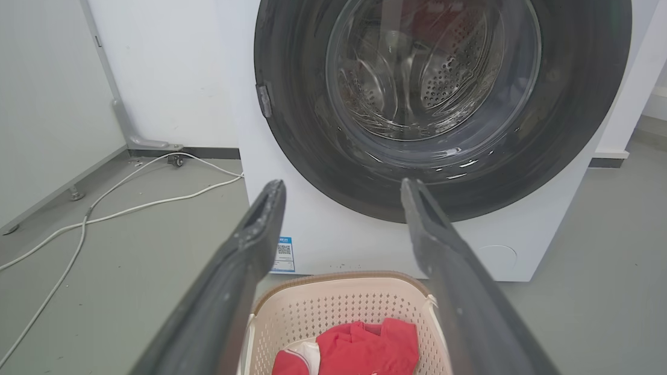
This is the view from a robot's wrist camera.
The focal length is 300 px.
**Is the basket at (340, 304) or the spot at (223, 198) the nearer one?**
the basket at (340, 304)

**From this vantage point, how far off is the spot at (604, 305)?**
63.2cm

**For the log: distance between the spot at (234, 0) and the basket at (340, 304)?**
53.6cm

**At what distance from the camera does the spot at (234, 0) appear?**
39.8cm

**What's the depth to the spot at (174, 244)?**
86.9cm

**distance camera the spot at (634, 99)**
97.2cm

**Give me the direct distance from the spot at (57, 221) to the spot at (634, 99).**
205.5cm

**Is the spot at (335, 247) more than 130cm from where the picture was taken? Yes or no?**
no

